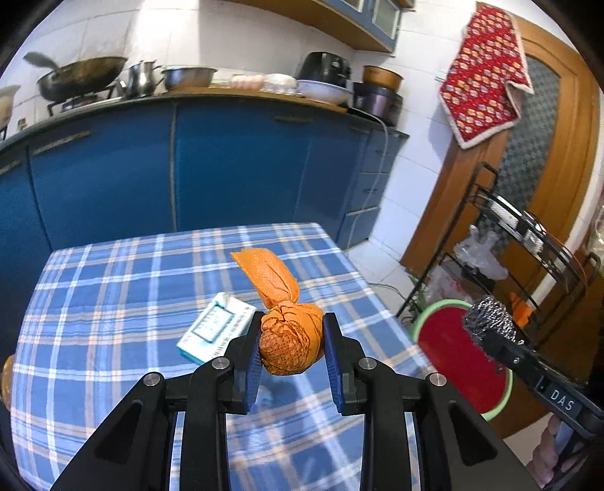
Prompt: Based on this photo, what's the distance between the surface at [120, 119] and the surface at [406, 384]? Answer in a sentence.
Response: The straight-line distance between the surface at [120, 119] and the surface at [406, 384] is 59.9 centimetres.

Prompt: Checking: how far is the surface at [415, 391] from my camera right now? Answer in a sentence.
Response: From the viewpoint of this photo, the surface at [415, 391] is 6.3 centimetres away.

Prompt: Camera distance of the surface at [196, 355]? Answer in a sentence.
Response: In camera coordinates, the surface at [196, 355] has a depth of 19.9 centimetres.

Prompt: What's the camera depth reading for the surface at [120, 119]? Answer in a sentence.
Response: The estimated depth of the surface at [120, 119] from the camera is 32.5 centimetres.

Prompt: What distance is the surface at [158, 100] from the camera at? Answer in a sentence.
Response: In this image, the depth of the surface at [158, 100] is roughly 36.0 centimetres.

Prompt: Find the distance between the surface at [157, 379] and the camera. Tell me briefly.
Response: The depth of the surface at [157, 379] is 6.1 centimetres.

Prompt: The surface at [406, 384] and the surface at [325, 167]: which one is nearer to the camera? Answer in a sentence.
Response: Comparing the surface at [406, 384] with the surface at [325, 167], the nearer to the camera is the surface at [406, 384].

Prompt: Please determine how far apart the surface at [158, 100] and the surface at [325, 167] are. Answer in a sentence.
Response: The vector from the surface at [158, 100] to the surface at [325, 167] has a length of 67.1 centimetres.

